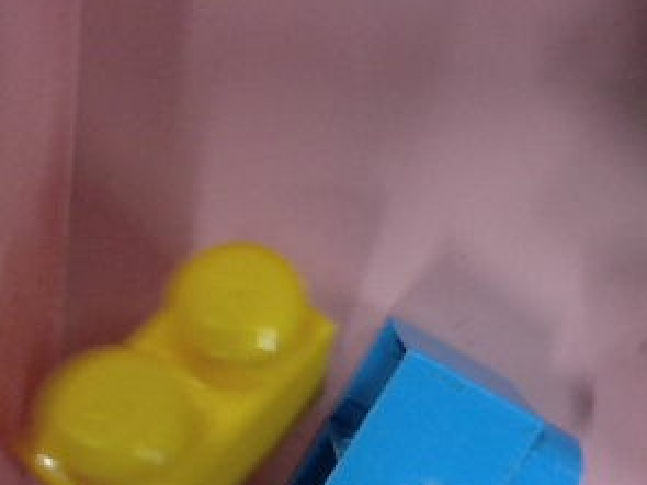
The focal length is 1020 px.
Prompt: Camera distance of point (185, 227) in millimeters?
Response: 258 mm.

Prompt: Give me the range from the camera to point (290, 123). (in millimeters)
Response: 256 mm, roughly.

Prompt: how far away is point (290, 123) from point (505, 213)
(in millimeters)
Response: I get 60 mm.

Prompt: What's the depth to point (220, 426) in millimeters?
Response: Its depth is about 226 mm.

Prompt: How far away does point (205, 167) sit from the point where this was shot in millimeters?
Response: It's 256 mm away.

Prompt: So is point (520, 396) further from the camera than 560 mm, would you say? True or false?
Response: false

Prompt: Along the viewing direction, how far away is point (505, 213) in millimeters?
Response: Around 262 mm.

